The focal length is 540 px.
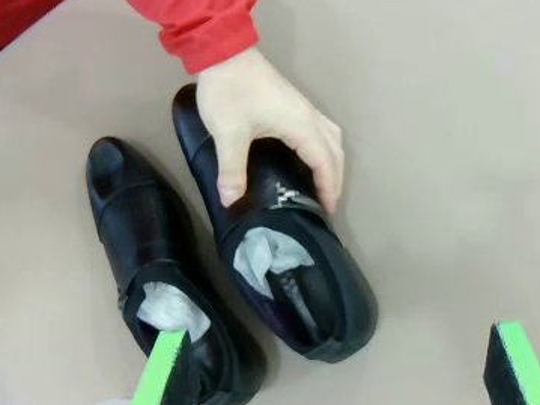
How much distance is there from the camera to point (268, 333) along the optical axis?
483 mm

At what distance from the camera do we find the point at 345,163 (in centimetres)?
48.6

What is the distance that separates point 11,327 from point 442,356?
44.2 centimetres

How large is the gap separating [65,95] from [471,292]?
454 millimetres

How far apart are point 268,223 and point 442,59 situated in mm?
230

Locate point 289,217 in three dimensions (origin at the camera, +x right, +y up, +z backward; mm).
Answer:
(14, -11, -402)

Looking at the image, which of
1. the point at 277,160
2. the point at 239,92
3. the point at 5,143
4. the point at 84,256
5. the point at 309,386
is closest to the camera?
the point at 239,92

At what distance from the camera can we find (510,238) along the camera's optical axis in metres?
0.446

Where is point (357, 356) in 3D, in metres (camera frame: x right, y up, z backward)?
(0.074, -0.135, -0.463)

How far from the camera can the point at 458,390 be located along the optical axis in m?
0.441

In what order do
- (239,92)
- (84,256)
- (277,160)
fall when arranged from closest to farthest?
1. (239,92)
2. (277,160)
3. (84,256)

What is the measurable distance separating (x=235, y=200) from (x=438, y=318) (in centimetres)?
20.2

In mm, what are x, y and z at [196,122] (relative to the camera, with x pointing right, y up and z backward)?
(-65, 69, -473)

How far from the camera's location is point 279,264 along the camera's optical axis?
42.3cm

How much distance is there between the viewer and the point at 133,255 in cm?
43.6

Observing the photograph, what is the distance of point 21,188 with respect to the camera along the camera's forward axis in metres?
0.558

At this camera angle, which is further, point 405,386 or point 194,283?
point 405,386

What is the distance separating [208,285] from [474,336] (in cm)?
23.2

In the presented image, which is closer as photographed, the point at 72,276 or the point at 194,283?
the point at 194,283

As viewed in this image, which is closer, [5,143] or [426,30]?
[426,30]

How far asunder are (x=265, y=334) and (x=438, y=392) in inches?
6.37

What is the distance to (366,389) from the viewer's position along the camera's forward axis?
0.458m

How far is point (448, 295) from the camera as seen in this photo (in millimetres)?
453
